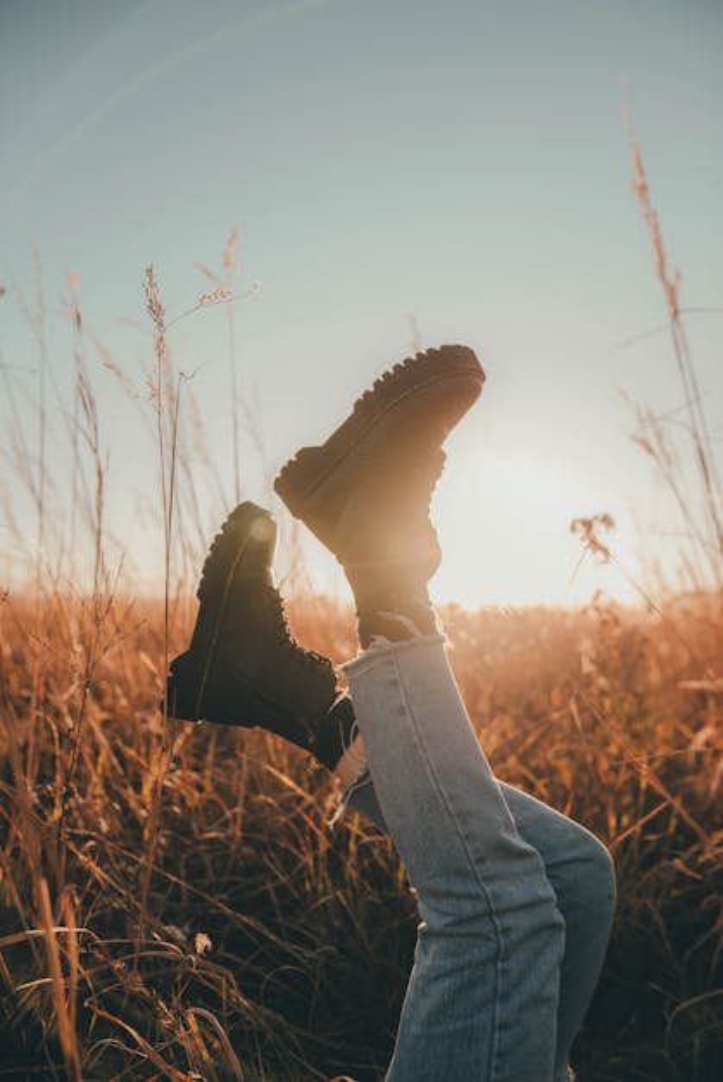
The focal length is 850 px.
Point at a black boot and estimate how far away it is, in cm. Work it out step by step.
Position in the image: (385, 487)
Opposite edges: (361, 639), (416, 356)
Size in pixels = sqrt((416 - 361)^2 + (639 - 356)^2) = 288 px
True size ≈ 30.0 cm
Depth = focal length * true size / size in pixels = 850 * 30.0 / 288 = 88.5 cm
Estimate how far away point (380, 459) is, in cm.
88.9
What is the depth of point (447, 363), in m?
0.88
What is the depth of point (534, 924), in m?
0.74
